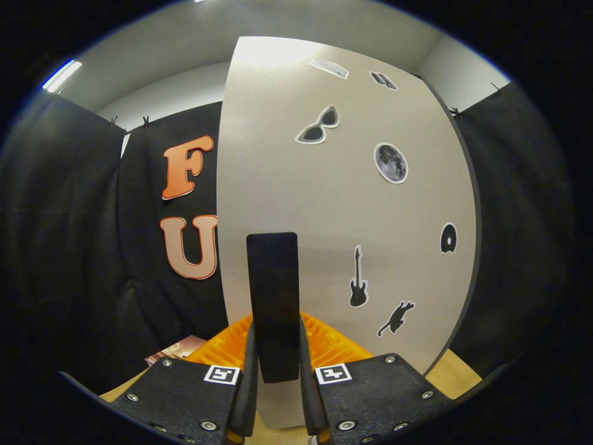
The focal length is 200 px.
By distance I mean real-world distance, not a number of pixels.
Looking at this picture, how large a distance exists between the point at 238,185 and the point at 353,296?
14.9cm

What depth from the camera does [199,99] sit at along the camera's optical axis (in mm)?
867

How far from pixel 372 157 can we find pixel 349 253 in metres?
0.102

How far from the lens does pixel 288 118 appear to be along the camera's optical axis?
0.528 ft

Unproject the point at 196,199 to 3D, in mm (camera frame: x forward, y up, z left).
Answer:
(753, 110, 408)

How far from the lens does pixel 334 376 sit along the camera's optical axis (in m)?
0.061

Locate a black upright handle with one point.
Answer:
(273,278)

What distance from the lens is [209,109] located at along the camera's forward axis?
0.815 metres

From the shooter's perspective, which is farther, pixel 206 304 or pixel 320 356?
pixel 206 304

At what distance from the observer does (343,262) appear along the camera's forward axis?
6.57 inches

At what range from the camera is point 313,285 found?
0.163 m

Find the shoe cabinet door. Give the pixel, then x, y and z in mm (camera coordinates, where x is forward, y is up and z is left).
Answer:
(340, 204), at (168, 17, -37)

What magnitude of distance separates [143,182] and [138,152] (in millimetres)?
226

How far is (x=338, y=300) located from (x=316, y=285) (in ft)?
0.092

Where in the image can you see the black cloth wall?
[64,235]

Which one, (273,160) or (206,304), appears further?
(206,304)

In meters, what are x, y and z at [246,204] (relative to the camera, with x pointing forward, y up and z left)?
(0.157, 0.016, 0.040)

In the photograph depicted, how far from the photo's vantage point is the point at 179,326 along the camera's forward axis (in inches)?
28.67

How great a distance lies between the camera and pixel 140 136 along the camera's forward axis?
0.803 meters

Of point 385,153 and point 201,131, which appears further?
point 201,131
